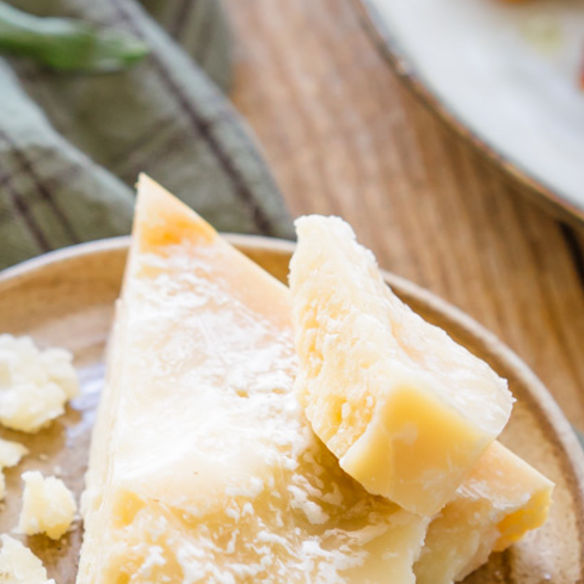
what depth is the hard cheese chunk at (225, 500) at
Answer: Roughly 32.3 cm
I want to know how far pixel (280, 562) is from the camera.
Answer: Roughly 32.2 cm
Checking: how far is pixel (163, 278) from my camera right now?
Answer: Roughly 35.6 cm
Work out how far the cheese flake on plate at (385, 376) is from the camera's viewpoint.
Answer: Roughly 31.4 cm
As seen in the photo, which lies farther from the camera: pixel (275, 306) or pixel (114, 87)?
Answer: Pixel (114, 87)
